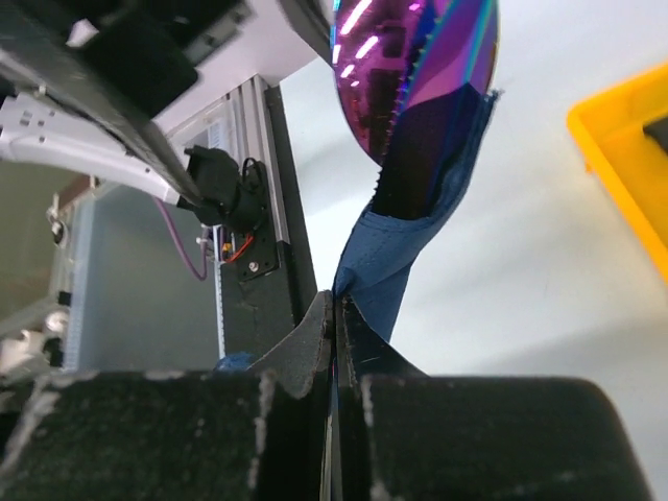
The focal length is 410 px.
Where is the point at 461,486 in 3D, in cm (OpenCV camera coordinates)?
(0.9, 1.7, 2.9)

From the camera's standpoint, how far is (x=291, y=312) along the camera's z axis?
1.796 ft

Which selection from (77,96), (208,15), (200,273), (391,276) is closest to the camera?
(391,276)

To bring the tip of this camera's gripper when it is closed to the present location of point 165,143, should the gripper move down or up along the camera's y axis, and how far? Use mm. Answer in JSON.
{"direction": "up", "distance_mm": 69}

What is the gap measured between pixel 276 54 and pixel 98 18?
0.607 meters

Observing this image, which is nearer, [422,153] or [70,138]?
[422,153]

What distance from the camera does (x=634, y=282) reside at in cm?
37.6

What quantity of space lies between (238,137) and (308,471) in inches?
29.05

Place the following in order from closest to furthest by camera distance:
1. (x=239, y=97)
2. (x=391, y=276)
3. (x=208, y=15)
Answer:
(x=391, y=276), (x=208, y=15), (x=239, y=97)

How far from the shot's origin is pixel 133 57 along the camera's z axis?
8.19 inches

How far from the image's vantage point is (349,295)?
0.438ft

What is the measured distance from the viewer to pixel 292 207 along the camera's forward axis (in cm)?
61.9

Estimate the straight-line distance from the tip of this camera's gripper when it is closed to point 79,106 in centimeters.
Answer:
14.7

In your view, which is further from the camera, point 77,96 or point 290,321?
point 290,321

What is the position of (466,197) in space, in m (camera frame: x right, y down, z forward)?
(0.151, -0.066, 0.486)

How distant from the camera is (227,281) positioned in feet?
2.049

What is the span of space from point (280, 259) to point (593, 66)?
0.455m

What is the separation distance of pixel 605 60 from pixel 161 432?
0.586 meters

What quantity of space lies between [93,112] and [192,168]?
348mm

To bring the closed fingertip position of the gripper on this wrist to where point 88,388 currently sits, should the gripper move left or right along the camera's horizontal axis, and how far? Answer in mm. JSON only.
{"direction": "left", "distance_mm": 20}

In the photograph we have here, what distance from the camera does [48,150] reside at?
0.441 metres

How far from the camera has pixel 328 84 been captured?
67.3 centimetres

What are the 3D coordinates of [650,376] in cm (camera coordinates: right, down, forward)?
(26.8, 10.6, 34.7)

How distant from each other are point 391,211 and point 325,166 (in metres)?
0.520

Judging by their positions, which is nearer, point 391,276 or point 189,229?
point 391,276

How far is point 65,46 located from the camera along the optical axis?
0.174 m

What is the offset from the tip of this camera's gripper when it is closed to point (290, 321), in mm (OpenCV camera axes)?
(-63, 74, 393)
